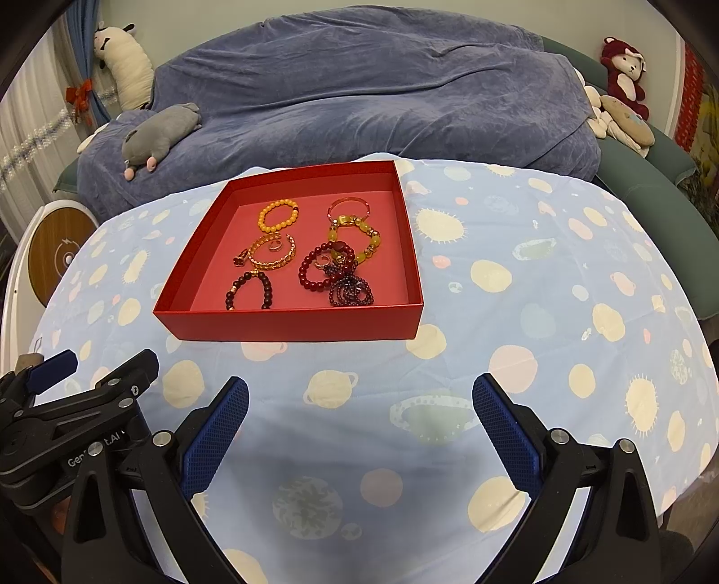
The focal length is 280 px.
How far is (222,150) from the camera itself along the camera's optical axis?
0.761 meters

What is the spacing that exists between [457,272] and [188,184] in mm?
961

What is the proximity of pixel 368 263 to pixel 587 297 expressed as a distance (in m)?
0.257

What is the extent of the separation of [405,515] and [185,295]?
29.1 centimetres

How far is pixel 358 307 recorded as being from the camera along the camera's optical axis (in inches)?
7.71

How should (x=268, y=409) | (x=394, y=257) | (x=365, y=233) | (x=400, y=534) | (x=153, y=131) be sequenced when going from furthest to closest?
(x=153, y=131) > (x=365, y=233) > (x=394, y=257) > (x=268, y=409) > (x=400, y=534)

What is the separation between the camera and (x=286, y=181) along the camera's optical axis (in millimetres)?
356

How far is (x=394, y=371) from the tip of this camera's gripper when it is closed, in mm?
94

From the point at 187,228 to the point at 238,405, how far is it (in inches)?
15.56

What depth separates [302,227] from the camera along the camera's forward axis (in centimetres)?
33.5

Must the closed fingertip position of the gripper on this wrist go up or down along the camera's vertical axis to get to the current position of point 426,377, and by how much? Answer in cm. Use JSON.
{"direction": "down", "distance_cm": 2.3}

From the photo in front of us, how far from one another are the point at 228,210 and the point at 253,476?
1.111 feet

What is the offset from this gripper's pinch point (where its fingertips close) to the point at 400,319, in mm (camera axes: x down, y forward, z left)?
(-24, 78, -28)

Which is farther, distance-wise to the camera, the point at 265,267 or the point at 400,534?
the point at 265,267

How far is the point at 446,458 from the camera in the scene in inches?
6.77

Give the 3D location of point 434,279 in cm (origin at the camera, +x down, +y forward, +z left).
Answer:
(-2.3, 27.0, -7.3)

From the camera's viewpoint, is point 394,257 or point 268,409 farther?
point 394,257

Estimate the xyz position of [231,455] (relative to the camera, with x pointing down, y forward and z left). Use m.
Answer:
(0.122, 0.179, 0.103)

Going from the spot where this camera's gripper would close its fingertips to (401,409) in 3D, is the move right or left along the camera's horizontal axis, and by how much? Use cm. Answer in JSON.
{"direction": "right", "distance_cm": 2.9}

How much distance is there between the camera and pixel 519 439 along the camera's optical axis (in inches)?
2.55

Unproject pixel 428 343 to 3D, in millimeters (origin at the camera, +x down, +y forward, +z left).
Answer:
(35, 230, -57)

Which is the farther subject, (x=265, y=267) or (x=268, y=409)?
(x=265, y=267)

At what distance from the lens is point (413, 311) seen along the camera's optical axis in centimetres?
19.9

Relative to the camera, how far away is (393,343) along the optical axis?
0.761 ft

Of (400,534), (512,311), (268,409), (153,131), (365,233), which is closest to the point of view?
(400,534)

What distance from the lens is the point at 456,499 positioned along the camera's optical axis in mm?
152

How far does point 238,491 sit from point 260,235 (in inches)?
11.40
